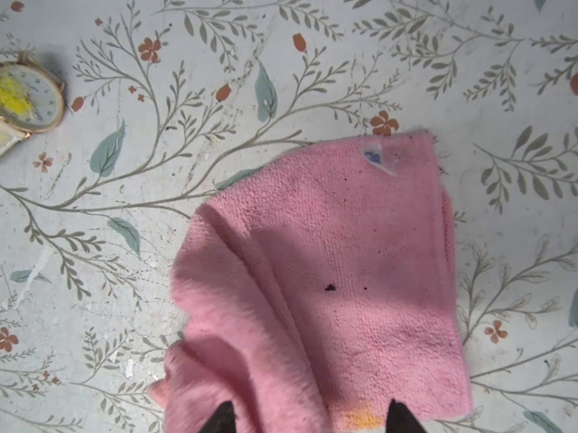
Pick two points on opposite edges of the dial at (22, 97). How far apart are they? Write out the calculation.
Actual size ≈ 3.0 cm
Edges: (4, 120), (43, 73)
Apparent size = sqrt((43 - 4)^2 + (120 - 73)^2) = 61 px
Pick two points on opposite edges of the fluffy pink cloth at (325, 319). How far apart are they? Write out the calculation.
Actual size ≈ 14.9 cm
Edges: (184, 334), (455, 306)
Apparent size = sqrt((455 - 184)^2 + (334 - 306)^2) = 272 px
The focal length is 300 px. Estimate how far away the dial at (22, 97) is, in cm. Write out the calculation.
Depth = focal length * actual size / apparent size = 300 * 3.0 / 61 = 14.8 cm
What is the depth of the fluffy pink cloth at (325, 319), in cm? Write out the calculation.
Depth = focal length * actual size / apparent size = 300 * 14.9 / 272 = 16.4 cm
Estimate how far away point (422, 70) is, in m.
0.166
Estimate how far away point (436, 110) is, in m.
0.166
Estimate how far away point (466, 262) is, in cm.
16.9
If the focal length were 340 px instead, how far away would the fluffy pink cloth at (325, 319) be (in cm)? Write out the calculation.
Depth = focal length * actual size / apparent size = 340 * 14.9 / 272 = 18.6 cm
